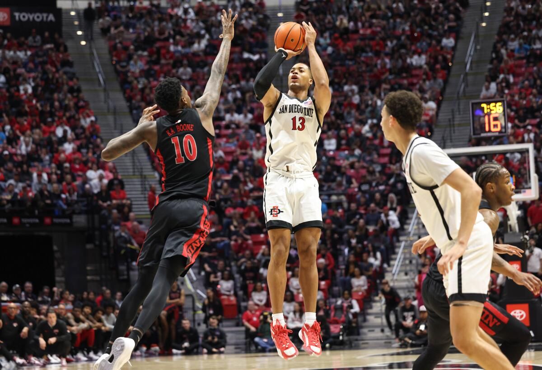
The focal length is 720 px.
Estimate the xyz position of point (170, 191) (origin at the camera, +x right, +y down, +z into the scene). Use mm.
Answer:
(-889, 58, 6301)

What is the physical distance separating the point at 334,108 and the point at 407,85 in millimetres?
2877

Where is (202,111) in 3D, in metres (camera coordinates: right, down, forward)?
(-0.63, -0.67, 6.55)

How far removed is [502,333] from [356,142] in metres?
18.0

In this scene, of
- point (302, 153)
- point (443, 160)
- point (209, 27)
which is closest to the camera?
point (443, 160)

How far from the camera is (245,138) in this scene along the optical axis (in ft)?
78.0

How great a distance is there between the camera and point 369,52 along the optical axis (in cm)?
2758

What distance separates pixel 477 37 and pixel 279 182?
22.7 m

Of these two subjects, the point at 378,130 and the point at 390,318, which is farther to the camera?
the point at 378,130

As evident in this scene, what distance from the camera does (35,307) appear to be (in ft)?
50.7

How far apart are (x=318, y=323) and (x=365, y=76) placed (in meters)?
20.2

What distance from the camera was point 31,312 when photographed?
15.1m

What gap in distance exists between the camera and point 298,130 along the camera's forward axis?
7402 mm

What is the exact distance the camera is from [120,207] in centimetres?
2038

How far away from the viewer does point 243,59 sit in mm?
28203

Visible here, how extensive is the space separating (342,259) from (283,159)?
11613mm

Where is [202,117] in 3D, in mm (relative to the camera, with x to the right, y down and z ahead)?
(-626, -609, 6500)

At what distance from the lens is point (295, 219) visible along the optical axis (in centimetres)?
736

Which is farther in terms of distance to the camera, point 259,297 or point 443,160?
point 259,297

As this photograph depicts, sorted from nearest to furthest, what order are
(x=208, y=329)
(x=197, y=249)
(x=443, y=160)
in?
(x=443, y=160)
(x=197, y=249)
(x=208, y=329)

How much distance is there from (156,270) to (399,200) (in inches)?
581

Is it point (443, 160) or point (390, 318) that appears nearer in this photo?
point (443, 160)

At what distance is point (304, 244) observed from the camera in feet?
24.0
